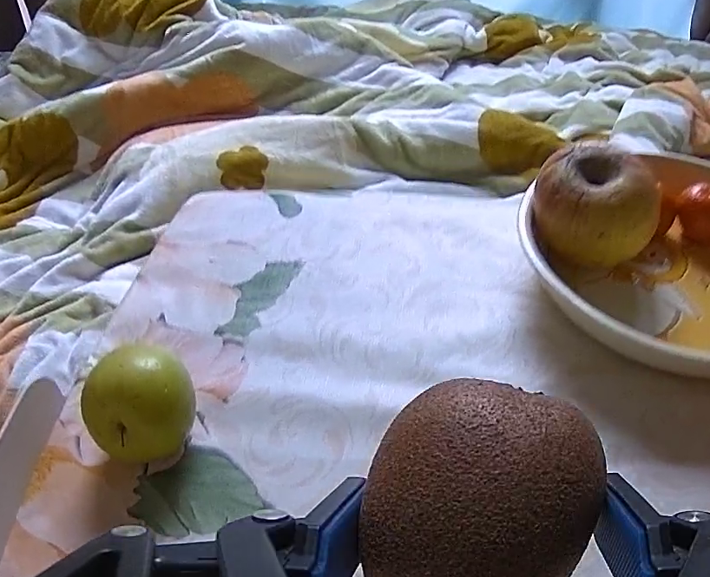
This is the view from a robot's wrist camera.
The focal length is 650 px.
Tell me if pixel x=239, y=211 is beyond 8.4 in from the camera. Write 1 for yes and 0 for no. 1
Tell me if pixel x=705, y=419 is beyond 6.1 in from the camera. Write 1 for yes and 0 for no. 1
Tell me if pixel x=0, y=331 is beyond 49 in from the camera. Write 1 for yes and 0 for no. 0
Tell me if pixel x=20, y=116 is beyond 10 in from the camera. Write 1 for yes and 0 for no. 1
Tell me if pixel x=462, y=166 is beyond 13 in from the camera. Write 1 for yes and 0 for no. 1
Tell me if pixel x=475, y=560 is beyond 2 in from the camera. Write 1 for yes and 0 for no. 1
